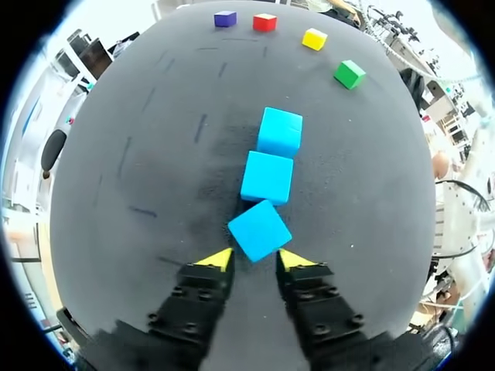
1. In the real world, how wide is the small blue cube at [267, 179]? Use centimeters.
3.1 centimeters.
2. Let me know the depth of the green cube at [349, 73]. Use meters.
0.143 meters.
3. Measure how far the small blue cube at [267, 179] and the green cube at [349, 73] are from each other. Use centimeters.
18.6 centimeters.
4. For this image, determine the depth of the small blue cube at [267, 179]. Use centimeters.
10.4 centimeters.
